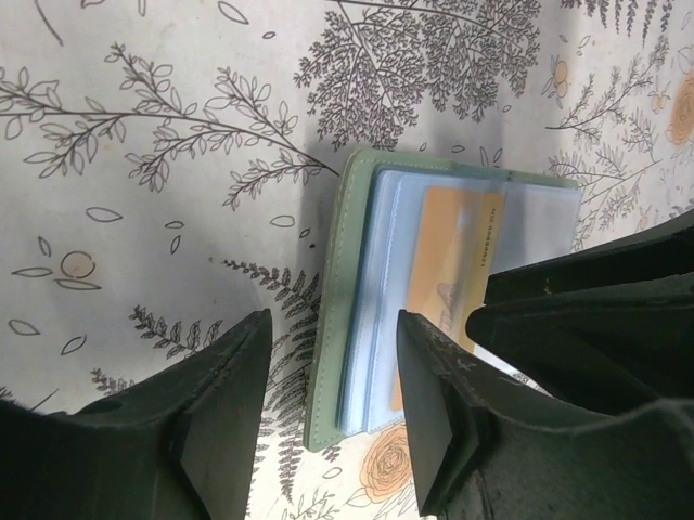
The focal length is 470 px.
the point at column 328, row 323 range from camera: 16 centimeters
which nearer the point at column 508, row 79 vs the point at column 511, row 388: the point at column 511, row 388
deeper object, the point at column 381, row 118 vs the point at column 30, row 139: the point at column 381, row 118
